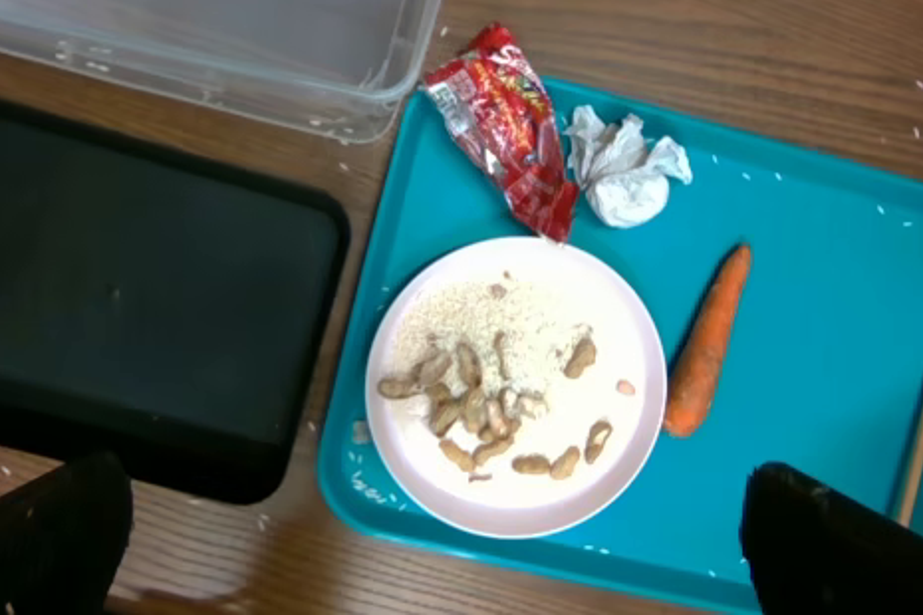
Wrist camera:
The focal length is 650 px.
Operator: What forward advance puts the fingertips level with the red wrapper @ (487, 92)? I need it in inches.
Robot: 12.5
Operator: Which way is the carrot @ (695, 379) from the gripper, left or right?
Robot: right
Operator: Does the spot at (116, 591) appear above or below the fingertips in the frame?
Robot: Below
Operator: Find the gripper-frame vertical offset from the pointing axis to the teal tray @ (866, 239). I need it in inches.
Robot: 4.1 down
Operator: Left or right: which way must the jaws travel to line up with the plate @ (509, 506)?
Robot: right
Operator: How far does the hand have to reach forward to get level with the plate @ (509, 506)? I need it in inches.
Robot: 8.9
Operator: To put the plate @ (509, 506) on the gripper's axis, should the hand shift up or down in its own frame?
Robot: down
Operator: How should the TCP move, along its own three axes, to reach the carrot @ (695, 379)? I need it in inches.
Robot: 6.2 right; 6.7 down; 10.0 forward
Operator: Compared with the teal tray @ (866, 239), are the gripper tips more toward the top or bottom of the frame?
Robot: Bottom
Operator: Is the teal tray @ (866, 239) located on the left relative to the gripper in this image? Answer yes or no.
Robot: No
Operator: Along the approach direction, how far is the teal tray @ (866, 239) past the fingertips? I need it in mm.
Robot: 324
